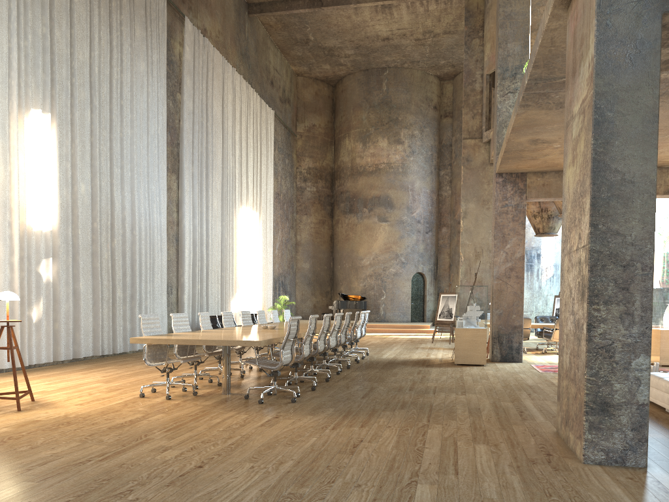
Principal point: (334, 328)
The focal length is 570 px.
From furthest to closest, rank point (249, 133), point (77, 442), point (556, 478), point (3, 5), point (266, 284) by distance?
point (266, 284), point (249, 133), point (3, 5), point (77, 442), point (556, 478)

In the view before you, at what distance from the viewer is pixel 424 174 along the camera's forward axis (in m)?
25.9

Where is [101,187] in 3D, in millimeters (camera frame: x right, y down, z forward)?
(-4713, -2860, 11617)

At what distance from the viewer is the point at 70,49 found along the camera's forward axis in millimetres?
10705

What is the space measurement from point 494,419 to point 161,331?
430 cm

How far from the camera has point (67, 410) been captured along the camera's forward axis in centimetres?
619

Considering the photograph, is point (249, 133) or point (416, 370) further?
point (249, 133)

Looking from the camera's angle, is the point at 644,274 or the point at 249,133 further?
the point at 249,133

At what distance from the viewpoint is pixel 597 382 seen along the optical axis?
4.25 m

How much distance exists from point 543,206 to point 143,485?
18.9 metres

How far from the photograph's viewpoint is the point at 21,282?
9.52m

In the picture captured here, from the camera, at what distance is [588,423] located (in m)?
4.28

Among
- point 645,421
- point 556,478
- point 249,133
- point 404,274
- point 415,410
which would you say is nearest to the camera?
point 556,478

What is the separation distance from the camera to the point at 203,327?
876cm

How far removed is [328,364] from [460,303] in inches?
1685

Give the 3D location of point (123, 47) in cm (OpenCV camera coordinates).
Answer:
(-450, -599, 1224)

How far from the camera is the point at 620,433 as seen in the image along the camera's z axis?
424 centimetres

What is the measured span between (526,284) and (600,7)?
70.0 ft

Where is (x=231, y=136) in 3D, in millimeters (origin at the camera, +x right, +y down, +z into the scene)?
(-3273, -6096, 18264)

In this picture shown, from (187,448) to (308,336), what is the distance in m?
3.44

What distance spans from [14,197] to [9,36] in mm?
2561

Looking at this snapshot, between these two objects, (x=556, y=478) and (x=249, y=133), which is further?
(x=249, y=133)

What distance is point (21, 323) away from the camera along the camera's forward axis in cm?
955
